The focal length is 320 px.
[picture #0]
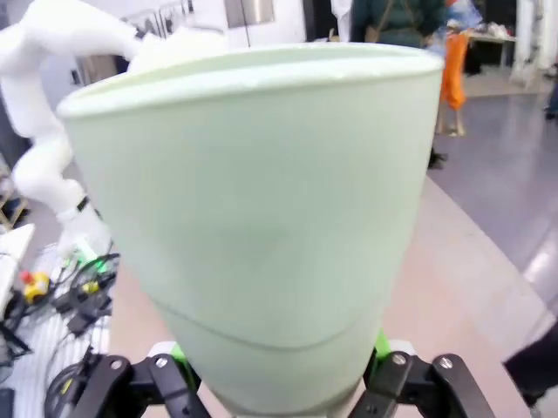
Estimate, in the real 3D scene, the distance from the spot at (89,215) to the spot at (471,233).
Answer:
Roughly 1.86 metres
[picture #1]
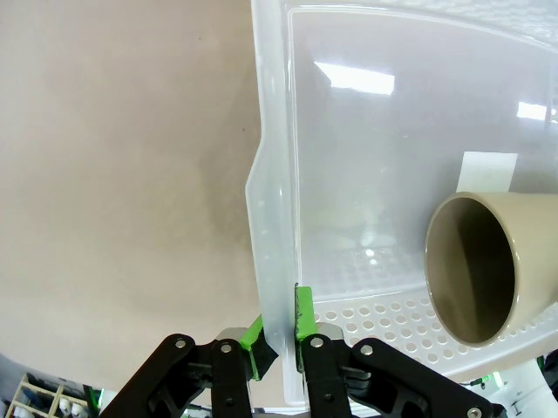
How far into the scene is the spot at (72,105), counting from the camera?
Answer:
Roughly 0.15 metres
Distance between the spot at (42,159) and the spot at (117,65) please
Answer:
Roughly 0.08 metres
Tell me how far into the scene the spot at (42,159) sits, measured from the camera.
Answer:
Roughly 0.16 metres
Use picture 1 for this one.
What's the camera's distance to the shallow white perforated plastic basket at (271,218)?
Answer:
Roughly 0.09 metres
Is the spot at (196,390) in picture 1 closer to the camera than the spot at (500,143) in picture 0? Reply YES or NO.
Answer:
YES
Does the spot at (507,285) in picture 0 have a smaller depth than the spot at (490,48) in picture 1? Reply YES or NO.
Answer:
NO
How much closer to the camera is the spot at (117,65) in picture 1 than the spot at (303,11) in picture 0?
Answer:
3.16 metres
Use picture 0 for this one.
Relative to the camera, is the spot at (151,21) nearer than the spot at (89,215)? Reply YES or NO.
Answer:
NO
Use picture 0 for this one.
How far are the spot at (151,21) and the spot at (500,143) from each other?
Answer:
Roughly 3.81 metres
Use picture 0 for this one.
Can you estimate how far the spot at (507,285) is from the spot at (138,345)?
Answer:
Roughly 1.66 metres
